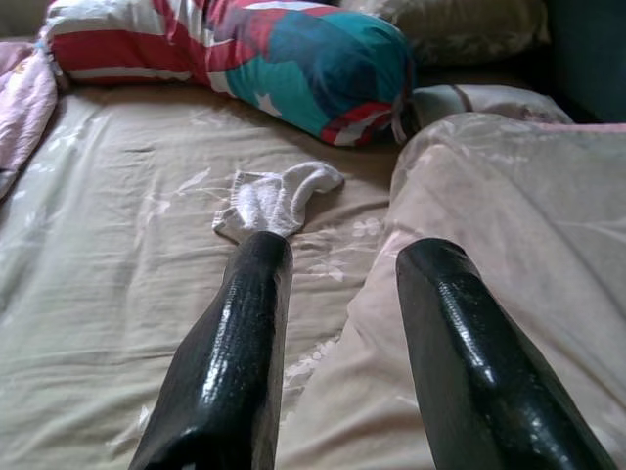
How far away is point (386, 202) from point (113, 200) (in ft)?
1.444

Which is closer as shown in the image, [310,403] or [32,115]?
[310,403]

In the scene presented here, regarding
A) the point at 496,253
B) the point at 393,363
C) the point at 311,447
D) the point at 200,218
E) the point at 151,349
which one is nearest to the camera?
the point at 311,447

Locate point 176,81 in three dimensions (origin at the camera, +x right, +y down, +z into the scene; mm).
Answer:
(-319, -347, 870)

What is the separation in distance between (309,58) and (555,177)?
1.260 feet

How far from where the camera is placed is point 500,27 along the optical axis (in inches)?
29.82

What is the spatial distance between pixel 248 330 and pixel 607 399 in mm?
323

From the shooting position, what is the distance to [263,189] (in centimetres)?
62.4

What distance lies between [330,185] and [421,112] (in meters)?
0.229

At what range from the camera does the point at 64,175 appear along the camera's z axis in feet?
2.225

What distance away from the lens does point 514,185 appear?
452 mm

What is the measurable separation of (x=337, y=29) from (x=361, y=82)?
0.302ft

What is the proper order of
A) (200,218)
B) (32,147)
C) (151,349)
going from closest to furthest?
(151,349), (200,218), (32,147)

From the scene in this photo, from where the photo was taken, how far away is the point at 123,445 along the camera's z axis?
1.269ft

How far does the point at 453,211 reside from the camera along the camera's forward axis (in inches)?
17.47

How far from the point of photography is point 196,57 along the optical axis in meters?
0.773

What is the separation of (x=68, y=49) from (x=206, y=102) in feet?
1.091

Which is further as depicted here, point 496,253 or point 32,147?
point 32,147

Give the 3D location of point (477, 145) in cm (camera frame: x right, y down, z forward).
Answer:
(20.9, -12.0, 51.4)

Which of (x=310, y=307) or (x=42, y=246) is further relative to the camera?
(x=42, y=246)

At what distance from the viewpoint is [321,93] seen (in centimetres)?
60.3

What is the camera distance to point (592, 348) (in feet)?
1.004

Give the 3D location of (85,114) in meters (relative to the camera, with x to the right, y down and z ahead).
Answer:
(-0.493, -0.259, 0.816)
